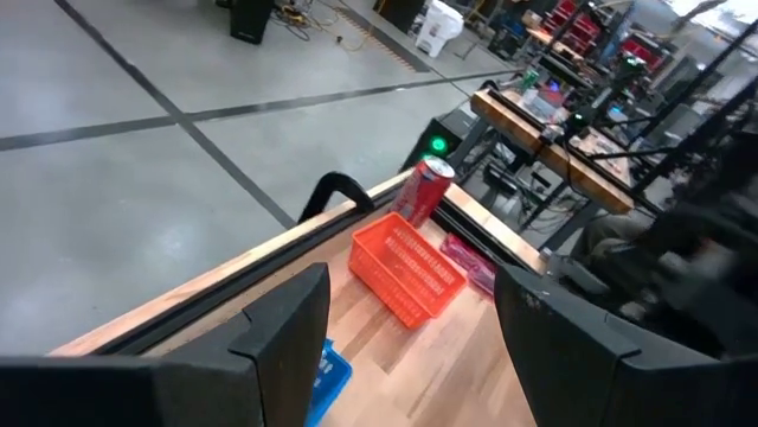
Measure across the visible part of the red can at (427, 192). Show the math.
Physical span: about 6.4 cm
Opposite edges: (407, 179), (440, 200)
Apparent span = sqrt((440 - 407)^2 + (200 - 179)^2) = 39 px
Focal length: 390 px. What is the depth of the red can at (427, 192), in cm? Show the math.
Depth = focal length * physical span / apparent span = 390 * 6.4 / 39 = 64.0 cm
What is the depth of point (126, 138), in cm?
171.5
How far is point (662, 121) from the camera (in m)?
2.025
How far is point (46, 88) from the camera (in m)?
1.713
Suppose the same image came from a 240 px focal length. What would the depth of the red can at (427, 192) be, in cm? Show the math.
Depth = focal length * physical span / apparent span = 240 * 6.4 / 39 = 39.4 cm
